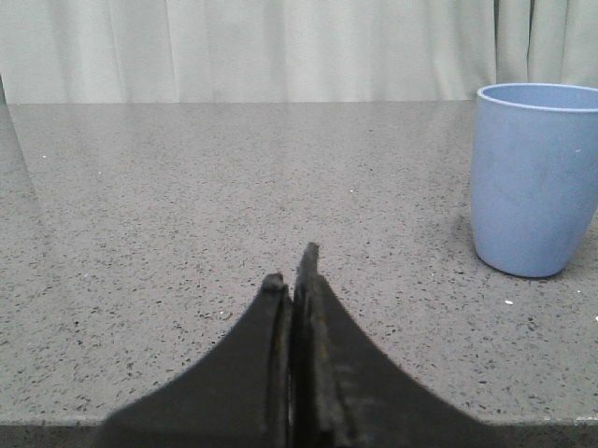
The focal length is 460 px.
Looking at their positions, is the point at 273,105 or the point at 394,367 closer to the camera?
the point at 394,367

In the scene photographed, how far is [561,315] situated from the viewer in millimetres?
247

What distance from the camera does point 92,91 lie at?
0.764 metres

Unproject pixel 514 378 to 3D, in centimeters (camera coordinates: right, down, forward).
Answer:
(9.6, 7.8, 20.6)

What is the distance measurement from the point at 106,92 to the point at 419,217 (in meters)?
0.611

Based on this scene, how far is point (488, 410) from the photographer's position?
0.627 ft

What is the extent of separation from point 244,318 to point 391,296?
7.30 inches

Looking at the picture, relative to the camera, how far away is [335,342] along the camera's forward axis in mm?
83

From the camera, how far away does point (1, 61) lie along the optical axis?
2.445 ft

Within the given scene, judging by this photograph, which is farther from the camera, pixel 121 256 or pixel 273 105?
pixel 273 105

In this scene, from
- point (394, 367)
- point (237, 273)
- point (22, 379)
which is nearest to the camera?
point (394, 367)

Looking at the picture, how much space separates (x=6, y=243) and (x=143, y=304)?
0.143m

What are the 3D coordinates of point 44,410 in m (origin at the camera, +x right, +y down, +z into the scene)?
(-0.107, 0.087, 0.194)

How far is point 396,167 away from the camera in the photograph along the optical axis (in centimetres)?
46.6

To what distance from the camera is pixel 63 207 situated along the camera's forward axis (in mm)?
386

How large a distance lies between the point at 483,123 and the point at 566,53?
608mm

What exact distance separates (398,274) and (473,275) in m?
0.045

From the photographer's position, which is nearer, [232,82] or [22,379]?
[22,379]

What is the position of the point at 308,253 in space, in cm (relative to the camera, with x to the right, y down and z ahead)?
(0.3, 1.5, 13.6)

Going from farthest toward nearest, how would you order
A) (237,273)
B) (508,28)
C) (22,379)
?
(508,28) → (237,273) → (22,379)

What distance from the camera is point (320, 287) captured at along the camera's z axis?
10.6 cm

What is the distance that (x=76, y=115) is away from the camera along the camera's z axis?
70.1 cm

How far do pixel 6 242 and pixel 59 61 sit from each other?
1.697ft
